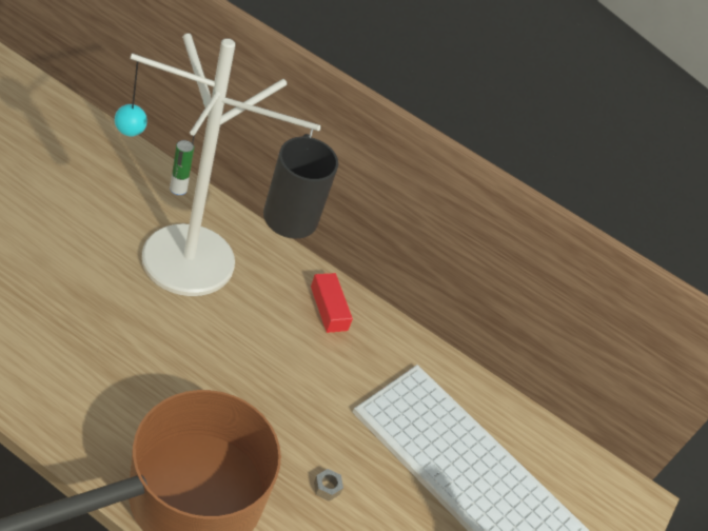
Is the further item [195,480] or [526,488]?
[526,488]

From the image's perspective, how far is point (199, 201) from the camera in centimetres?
132.4

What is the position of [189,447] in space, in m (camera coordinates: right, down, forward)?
(-0.207, 0.228, 1.214)

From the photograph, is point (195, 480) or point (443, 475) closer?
point (195, 480)

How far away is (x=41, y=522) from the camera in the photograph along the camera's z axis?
990 mm

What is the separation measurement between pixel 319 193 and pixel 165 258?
35.1cm

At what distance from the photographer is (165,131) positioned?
1.97 meters

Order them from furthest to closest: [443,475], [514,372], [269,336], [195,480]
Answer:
[514,372], [269,336], [443,475], [195,480]

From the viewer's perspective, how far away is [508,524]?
1238 millimetres

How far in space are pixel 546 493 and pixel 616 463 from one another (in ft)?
0.48

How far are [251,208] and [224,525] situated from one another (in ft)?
3.16

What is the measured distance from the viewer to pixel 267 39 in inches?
66.50

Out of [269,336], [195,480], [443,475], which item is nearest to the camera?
[195,480]

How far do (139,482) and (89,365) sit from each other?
25.1 centimetres

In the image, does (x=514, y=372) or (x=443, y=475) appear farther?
(x=514, y=372)

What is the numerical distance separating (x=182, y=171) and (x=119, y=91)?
913 millimetres

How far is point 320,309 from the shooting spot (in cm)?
141.3

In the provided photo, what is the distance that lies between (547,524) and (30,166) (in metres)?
0.92

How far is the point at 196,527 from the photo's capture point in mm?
1071

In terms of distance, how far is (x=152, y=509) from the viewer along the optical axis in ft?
3.54

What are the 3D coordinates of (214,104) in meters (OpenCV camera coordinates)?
(-0.174, -0.200, 1.205)

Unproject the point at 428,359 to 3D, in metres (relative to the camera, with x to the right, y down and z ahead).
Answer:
(0.108, 0.137, 1.412)

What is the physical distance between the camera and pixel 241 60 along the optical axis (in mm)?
1749
